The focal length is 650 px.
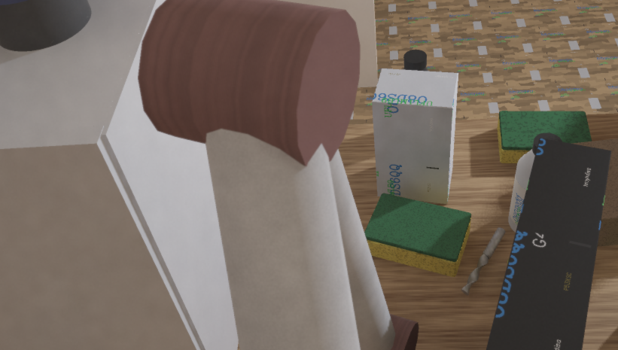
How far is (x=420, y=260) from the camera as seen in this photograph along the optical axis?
0.769 m

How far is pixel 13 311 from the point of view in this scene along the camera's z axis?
0.559 metres

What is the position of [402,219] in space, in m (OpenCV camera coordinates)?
(0.113, 0.054, 0.792)

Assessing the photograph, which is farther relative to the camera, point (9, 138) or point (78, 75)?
point (78, 75)

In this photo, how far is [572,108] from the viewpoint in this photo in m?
2.179

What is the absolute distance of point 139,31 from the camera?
493 mm

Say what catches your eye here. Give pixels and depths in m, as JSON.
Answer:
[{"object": "sponge", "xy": [418, 234], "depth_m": 0.773}, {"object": "box", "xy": [415, 133], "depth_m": 0.771}]

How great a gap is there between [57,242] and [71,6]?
0.582 feet

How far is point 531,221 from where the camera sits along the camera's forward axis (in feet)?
1.496

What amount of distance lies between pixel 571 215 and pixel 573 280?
0.055 m

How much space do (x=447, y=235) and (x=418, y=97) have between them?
0.166 meters

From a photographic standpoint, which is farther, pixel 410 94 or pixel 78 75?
pixel 410 94

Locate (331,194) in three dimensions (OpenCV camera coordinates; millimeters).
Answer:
(8, 7, 233)

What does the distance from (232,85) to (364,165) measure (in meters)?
0.709

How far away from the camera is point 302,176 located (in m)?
0.221

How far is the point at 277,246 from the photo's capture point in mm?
218

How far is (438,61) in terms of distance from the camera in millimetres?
2439

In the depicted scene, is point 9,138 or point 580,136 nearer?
point 9,138
